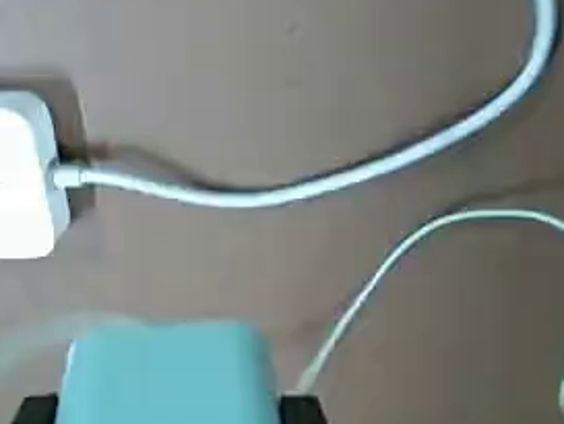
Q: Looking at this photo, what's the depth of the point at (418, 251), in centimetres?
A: roughly 44.8 cm
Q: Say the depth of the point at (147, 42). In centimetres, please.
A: roughly 39.4 cm
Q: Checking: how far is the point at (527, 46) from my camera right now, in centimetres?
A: roughly 38.7 cm
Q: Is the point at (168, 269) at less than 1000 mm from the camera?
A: yep
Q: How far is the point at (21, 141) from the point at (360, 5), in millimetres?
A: roughly 181 mm
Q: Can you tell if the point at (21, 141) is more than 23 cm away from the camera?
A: yep
